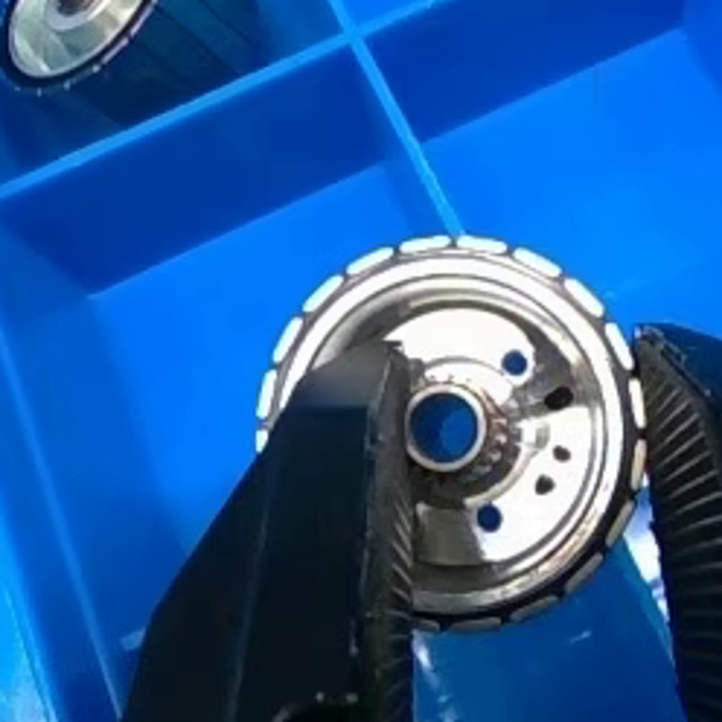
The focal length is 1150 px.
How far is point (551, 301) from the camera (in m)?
0.11
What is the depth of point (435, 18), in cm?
15.3
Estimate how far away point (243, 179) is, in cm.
16.7
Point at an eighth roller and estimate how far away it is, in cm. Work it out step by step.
Pixel: (464, 426)
Edge pixels: (344, 272), (598, 564)
Size in pixels = √((598 - 344)² + (564 - 272)²) = 387 px
Actual size ≈ 3.6 cm
Depth = focal length × actual size / size in pixels = 1150 × 3.6 / 387 = 10.7 cm
